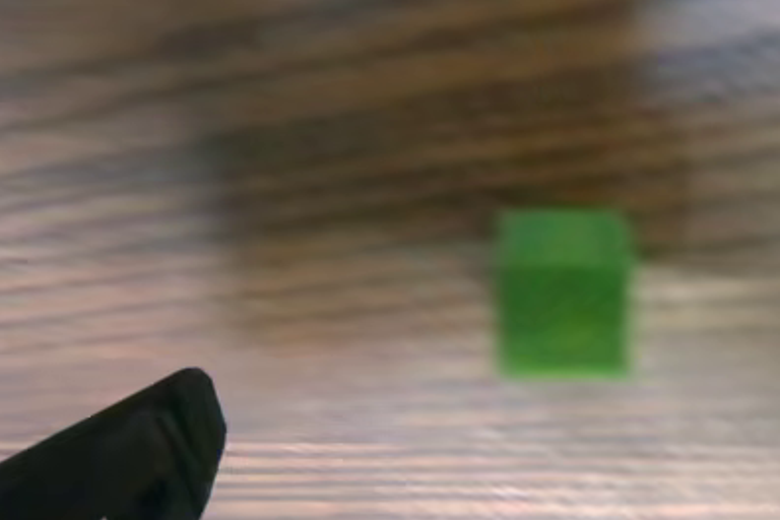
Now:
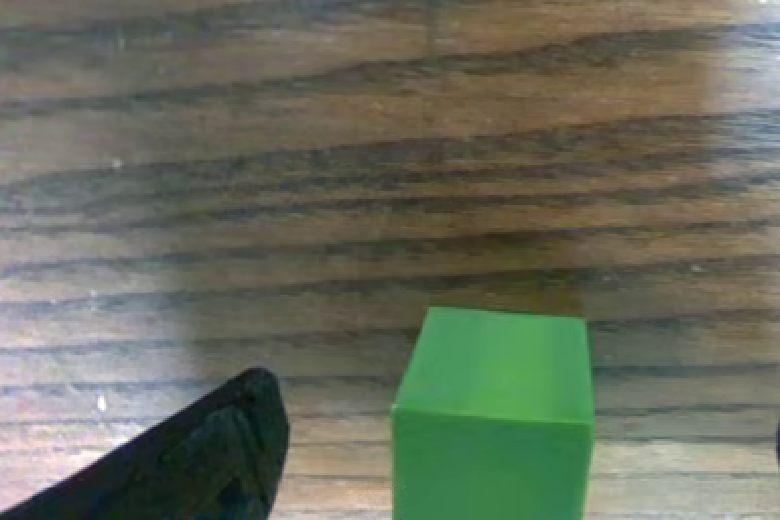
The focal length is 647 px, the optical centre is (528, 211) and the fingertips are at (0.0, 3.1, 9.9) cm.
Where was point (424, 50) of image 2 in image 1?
[489, 15]
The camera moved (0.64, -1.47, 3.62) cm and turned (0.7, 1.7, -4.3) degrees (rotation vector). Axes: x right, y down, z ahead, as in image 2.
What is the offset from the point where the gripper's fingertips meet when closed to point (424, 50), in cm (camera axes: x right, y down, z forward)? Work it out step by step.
Match in image 1: (489, 15)
Lens distortion: small
Corrected for the turn = (489, 15) rotated by (-0.7, -1.7, 4.3) degrees = (484, 20)
Parallax in x = 484 - 424 = 60 px
Pixels from centre = 484 - 528 = -44 px
Depth = (focal length * move right - pixels from centre * move ahead) / parallax = (647 * 0.64 - (-44) * 3.62) / 60 = (414.08 - (-159.28)) / 60 = 573.36 / 60 = 9.6 cm
Right of the camera = (x - centre x) * depth / focal length = (424 - 528) * 9.6 / 647 = -1.5 cm
Down from the camera = (y - centre y) * depth / focal length = (50 - 211) * 9.6 / 647 = -2.4 cm
Offset = (right, down, depth) - fingertips = (-1.5, -2.4, 9.6) - (0.0, 3.1, 9.9) = (-1.5, -5.5, -0.3) cm
Would closing now pinch that exact spot? no
